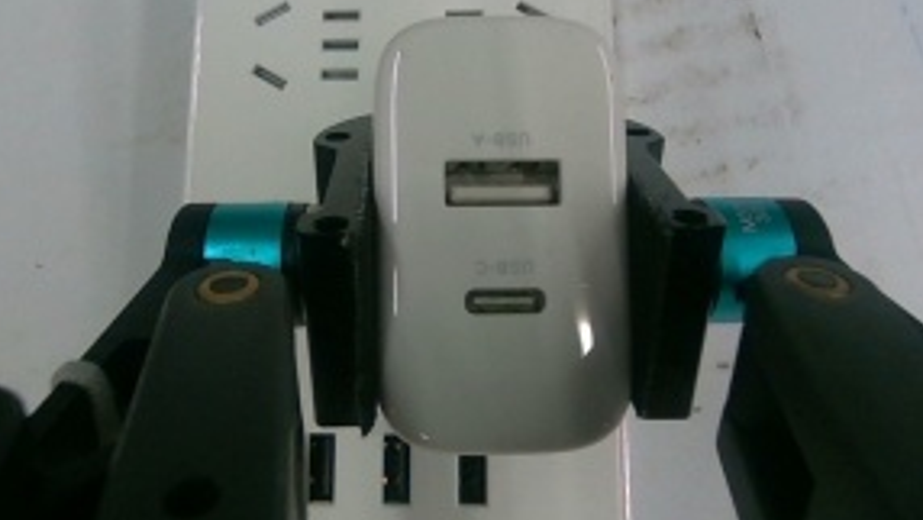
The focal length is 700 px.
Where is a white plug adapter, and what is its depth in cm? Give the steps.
Position in the image: (498, 124)
Edges: (497, 19), (505, 449)
Apparent span = √((505 - 497)² + (449 - 19)²) = 430 px
True span ≈ 5.7 cm
Depth = focal length × true span / apparent span = 700 × 5.7 / 430 = 9.3 cm
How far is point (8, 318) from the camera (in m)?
0.165
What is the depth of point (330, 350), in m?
0.086
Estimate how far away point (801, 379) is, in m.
0.063
